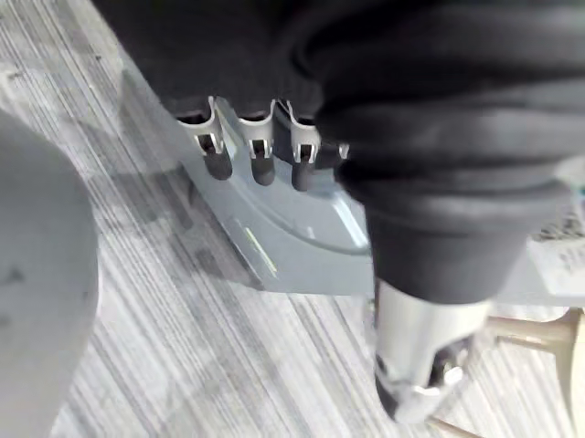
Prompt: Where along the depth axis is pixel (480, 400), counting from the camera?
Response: Close to 90.2 cm.

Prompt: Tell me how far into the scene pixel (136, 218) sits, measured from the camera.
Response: Somewhere near 55.3 cm.

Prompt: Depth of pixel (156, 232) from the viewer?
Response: About 56.5 cm.

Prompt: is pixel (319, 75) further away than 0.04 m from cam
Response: yes

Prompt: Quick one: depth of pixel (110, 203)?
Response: It's roughly 53.7 cm from the lens.

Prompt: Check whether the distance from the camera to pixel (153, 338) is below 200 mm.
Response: no

